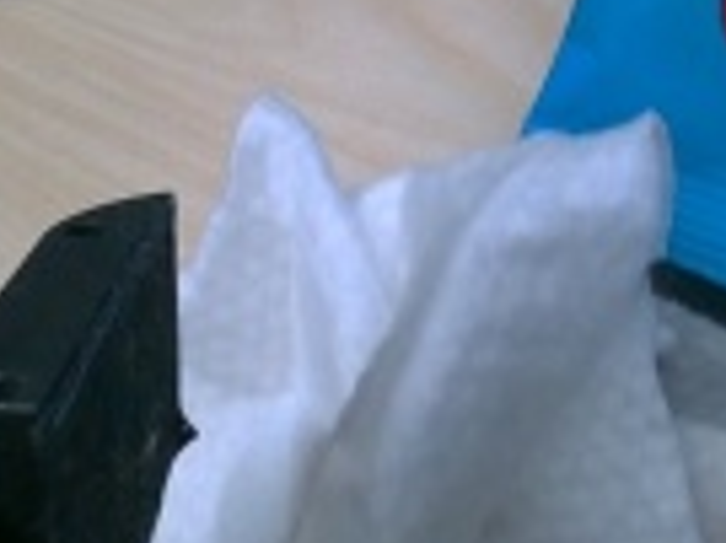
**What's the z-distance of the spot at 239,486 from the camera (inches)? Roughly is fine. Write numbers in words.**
six inches

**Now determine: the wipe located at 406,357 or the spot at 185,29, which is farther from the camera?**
the spot at 185,29

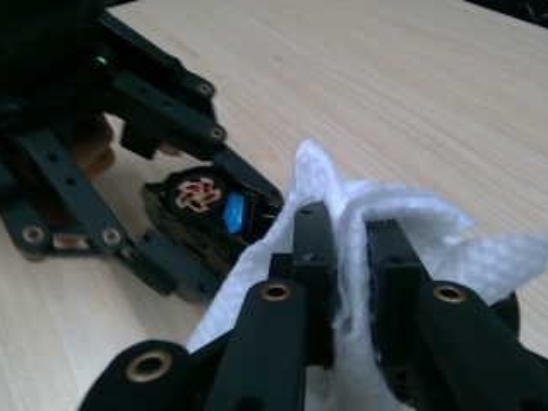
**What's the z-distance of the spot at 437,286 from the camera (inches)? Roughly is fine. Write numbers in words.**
three inches

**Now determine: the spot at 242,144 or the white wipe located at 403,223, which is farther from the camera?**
the spot at 242,144

